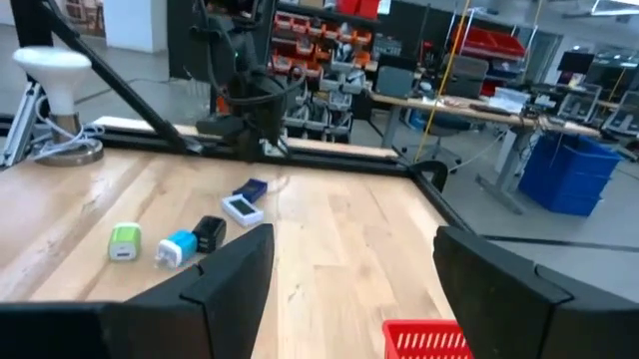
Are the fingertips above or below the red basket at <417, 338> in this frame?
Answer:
above
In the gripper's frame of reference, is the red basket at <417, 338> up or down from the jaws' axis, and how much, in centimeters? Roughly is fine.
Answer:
down: 17 centimeters
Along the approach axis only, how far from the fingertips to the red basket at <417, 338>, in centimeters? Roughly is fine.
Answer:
approximately 12 centimeters
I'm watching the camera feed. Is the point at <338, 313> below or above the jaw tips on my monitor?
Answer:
below
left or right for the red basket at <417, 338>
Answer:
right
